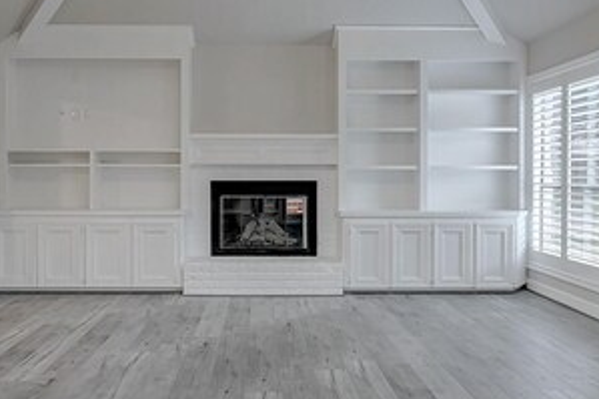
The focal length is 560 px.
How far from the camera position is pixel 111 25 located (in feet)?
18.0

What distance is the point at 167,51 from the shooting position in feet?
18.3

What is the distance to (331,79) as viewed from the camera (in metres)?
5.99

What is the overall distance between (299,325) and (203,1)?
125 inches

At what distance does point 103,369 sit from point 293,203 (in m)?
2.97

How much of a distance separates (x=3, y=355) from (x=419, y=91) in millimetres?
4348

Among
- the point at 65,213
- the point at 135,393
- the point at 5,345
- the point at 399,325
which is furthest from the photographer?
the point at 65,213

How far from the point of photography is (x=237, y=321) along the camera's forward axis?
14.8 ft

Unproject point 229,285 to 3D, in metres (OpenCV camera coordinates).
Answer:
(-0.70, 0.83, 5.45)

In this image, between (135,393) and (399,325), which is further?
(399,325)

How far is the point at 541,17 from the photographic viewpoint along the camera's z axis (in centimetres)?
514

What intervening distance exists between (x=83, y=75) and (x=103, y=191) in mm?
1247

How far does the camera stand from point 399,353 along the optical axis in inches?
149

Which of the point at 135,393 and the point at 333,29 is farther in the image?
the point at 333,29

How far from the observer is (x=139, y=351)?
370cm

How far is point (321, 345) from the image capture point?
391cm

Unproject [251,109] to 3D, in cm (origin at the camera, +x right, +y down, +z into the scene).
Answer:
(-54, -99, 601)

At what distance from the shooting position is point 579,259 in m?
5.02

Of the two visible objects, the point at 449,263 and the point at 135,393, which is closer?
the point at 135,393

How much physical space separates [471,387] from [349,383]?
0.67 m

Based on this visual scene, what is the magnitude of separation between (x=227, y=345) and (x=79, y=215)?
2.44 metres

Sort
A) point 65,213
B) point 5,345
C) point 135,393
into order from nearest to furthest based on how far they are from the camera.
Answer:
1. point 135,393
2. point 5,345
3. point 65,213

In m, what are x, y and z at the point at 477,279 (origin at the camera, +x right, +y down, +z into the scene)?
(1.74, 0.78, 5.72)
